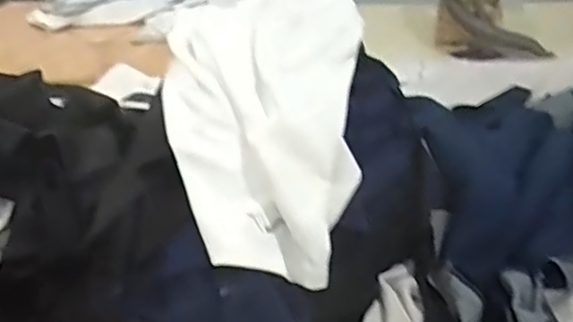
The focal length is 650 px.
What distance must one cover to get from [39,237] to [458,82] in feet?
3.661

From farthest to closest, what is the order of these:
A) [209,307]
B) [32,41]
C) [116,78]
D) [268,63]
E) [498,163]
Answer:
[32,41]
[116,78]
[498,163]
[268,63]
[209,307]

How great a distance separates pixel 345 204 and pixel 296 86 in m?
0.149

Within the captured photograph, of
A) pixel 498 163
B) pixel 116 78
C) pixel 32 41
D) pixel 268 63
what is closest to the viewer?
pixel 268 63

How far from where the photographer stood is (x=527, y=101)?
1351mm

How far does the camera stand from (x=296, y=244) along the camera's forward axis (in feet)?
2.306

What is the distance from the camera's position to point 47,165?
877 millimetres

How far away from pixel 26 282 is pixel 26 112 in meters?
0.298

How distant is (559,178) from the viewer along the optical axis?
910 millimetres

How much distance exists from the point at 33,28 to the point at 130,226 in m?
1.776

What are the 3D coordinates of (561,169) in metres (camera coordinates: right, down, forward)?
(0.384, 0.013, 0.936)

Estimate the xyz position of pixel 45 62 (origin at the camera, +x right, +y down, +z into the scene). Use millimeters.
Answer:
(-759, -311, 2005)

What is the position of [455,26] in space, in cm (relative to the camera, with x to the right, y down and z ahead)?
(44.6, -35.8, 177.5)

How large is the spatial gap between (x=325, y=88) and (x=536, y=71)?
0.880 meters

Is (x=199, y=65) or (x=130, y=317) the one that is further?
(x=199, y=65)

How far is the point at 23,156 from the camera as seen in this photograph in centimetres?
86.8

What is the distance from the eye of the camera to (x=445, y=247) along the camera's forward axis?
2.658ft

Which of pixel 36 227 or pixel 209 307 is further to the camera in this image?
pixel 36 227

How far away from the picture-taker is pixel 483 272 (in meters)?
0.787

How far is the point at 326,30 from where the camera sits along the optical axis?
0.807 metres

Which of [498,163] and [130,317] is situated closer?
[130,317]

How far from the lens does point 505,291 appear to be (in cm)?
76.3

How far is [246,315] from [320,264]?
0.098 meters
